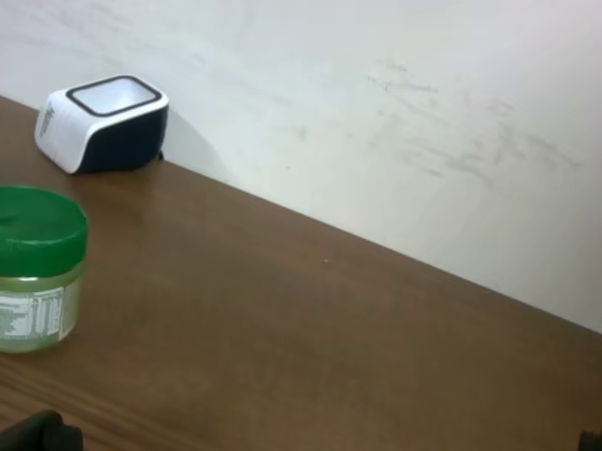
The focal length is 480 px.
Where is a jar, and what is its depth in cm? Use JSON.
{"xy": [22, 224], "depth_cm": 26.6}
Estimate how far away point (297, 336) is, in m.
0.412
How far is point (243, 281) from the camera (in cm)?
45.3
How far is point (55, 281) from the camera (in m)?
0.278
